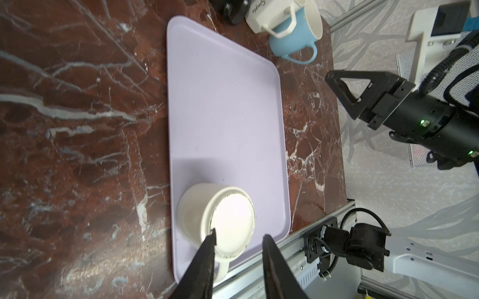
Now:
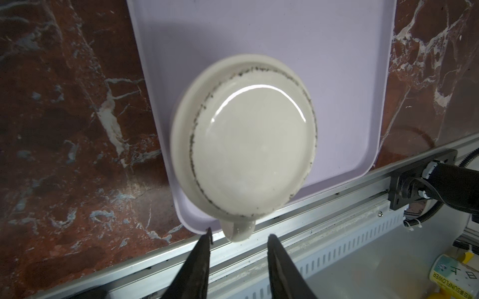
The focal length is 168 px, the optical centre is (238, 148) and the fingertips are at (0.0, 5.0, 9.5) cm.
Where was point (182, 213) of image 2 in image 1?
[176, 272]
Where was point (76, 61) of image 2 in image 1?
[133, 178]
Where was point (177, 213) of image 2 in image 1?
[174, 273]
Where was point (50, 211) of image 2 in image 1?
[86, 280]
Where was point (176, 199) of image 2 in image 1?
[174, 262]
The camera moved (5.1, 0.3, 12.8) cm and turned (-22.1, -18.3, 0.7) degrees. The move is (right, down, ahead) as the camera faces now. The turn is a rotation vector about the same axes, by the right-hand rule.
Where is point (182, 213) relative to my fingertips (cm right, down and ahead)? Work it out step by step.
In image 1: (176, 272)
Lens distortion: small
Corrected for the turn = (176, 272) rotated by (22.1, 18.3, -0.7) degrees = (239, 187)
Parallax in x = 239 − 182 = 57 px
Pixels from centre = 239 − 238 = 1 px
Depth = (focal length × move right − pixels from centre × move ahead) ÷ parallax = (168 × 5.1 − 1 × 12.8) ÷ 57 = (856.8 − 12.8) ÷ 57 = 844 ÷ 57 = 14.8 cm
Right of the camera ≈ -5.0 cm
Down from the camera ≈ 5.4 cm
From the fingertips = (right, down, depth) − fingertips = (-5.0, 5.4, 14.8) − (0.0, 5.0, 9.5) = (-5.0, 0.4, 5.3) cm
Between the fingers? no
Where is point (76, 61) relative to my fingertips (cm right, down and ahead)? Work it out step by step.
In image 1: (133, 178)
Lens distortion: small
Corrected for the turn = (133, 178) rotated by (22.1, 18.3, -0.7) degrees = (197, 113)
Parallax in x = 197 − 76 = 121 px
Pixels from centre = 197 − 238 = -41 px
Depth = (focal length × move right − pixels from centre × move ahead) ÷ parallax = (168 × 5.1 − (-41) × 12.8) ÷ 121 = (856.8 − (-524.8)) ÷ 121 = 1381.6 ÷ 121 = 11.4 cm
Right of the camera ≈ -11.0 cm
Down from the camera ≈ -5.6 cm
From the fingertips = (right, down, depth) − fingertips = (-11.0, -5.6, 11.4) − (0.0, 5.0, 9.5) = (-11.0, -10.6, 1.9) cm
Between the fingers? no
